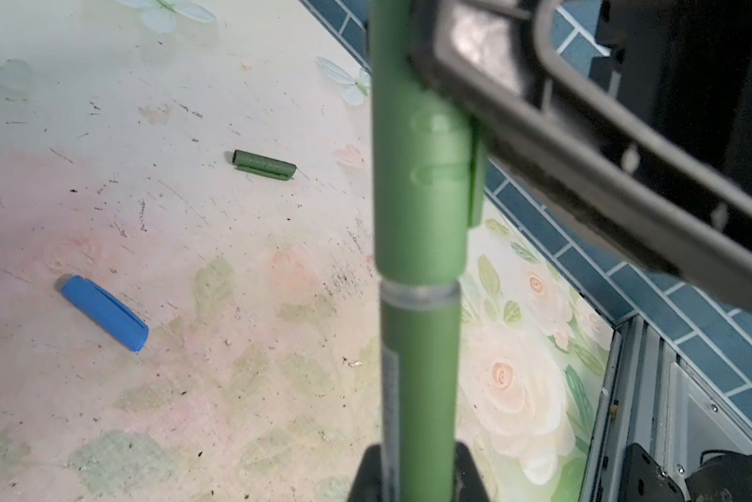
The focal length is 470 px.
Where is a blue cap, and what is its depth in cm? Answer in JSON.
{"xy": [95, 301], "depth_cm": 29.5}
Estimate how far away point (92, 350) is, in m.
0.29
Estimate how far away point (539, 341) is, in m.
0.52
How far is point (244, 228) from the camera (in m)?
0.40
